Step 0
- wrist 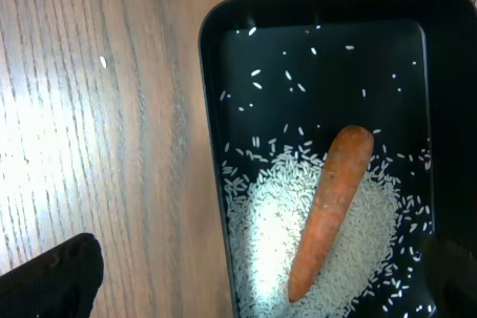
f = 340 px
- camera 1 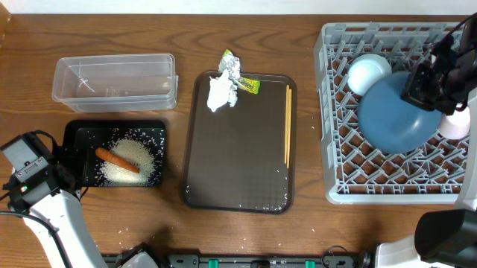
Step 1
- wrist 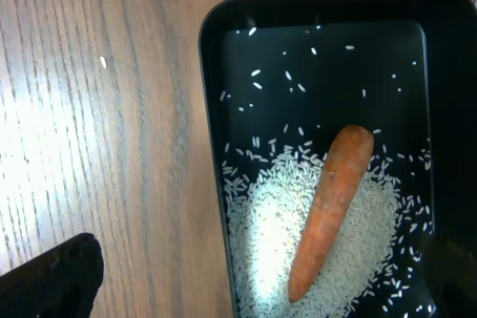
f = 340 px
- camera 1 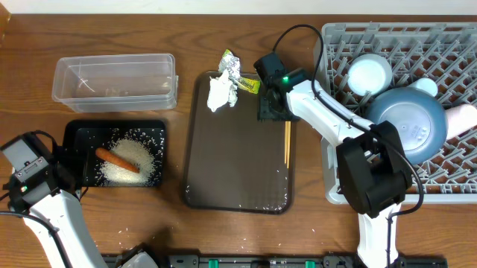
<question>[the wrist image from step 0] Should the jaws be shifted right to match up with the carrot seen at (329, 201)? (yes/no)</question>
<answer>yes</answer>
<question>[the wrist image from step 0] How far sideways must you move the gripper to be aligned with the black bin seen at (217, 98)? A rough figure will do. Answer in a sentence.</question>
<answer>Compared with the fingertips, the black bin seen at (217, 98) sits off to the side by 26 millimeters to the left.</answer>
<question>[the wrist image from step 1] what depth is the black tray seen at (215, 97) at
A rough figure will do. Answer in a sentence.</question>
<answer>Seen from the camera, the black tray seen at (215, 97) lies at a depth of 223 millimeters.</answer>
